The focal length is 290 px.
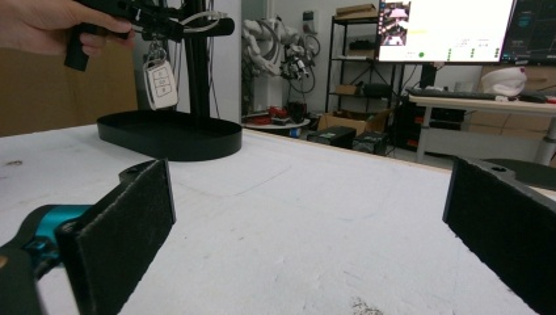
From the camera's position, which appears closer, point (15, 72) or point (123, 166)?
point (123, 166)

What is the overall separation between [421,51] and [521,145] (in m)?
0.733

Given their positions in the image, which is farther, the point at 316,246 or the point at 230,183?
the point at 230,183

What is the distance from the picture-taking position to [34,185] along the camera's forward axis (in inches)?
12.57

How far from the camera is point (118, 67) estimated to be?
163.3 centimetres

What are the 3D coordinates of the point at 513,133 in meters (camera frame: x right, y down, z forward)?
(1.351, -0.142, 1.614)

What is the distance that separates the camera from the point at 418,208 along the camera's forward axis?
0.284 metres

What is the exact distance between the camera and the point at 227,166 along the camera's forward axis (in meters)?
0.394

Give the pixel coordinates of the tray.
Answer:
[172,137]

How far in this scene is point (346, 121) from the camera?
277.2 cm

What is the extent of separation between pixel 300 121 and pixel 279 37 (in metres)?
0.997

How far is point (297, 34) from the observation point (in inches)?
131.95

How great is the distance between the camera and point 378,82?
3260 millimetres

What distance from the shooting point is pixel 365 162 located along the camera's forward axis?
1.354 ft

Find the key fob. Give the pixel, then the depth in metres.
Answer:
(160,83), 0.379 metres

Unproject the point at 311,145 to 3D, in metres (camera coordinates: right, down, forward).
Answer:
(0.059, -0.023, 0.493)

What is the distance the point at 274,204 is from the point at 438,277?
0.153 m

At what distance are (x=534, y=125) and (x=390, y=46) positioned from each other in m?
0.887

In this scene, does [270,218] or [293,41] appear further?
[293,41]
